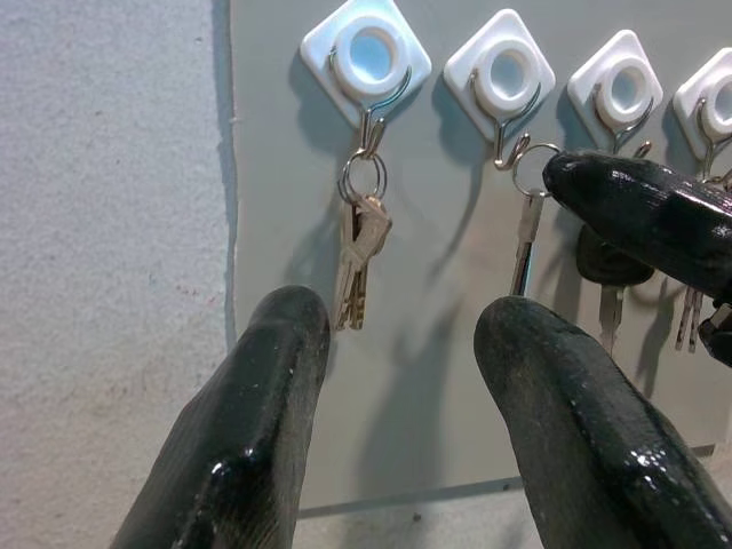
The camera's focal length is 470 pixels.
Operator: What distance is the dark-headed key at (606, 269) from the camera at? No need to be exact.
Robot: 0.22 meters
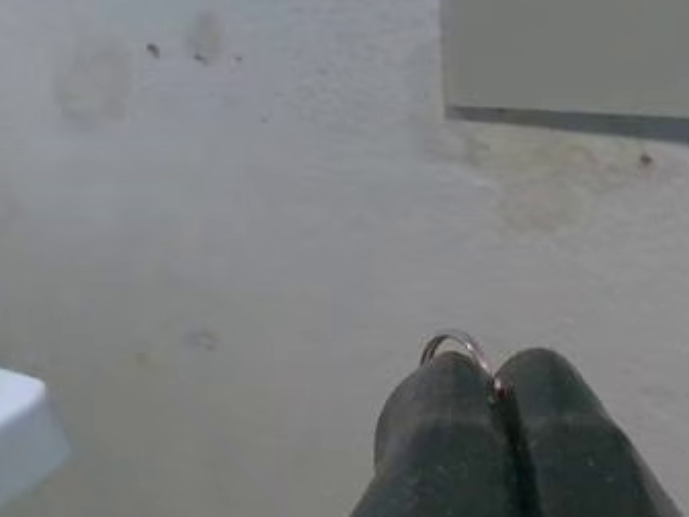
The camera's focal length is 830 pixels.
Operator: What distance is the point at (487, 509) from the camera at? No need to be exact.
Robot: 0.06 meters
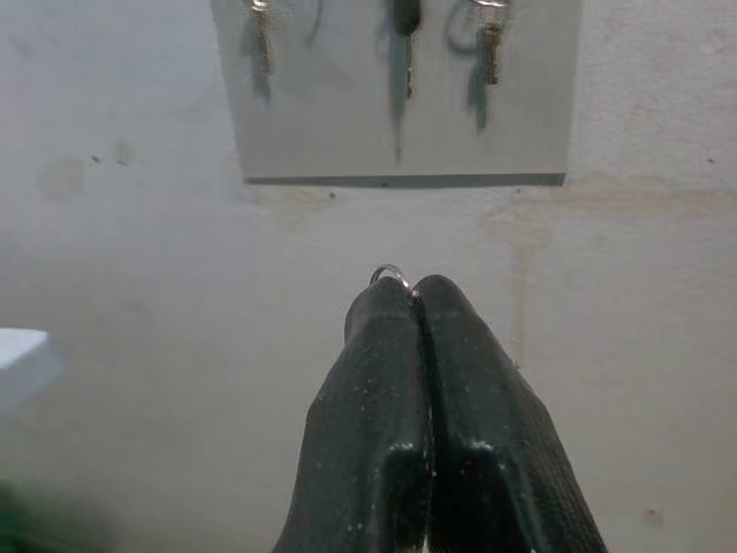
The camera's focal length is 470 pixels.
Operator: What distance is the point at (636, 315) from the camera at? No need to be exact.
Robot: 0.38 meters
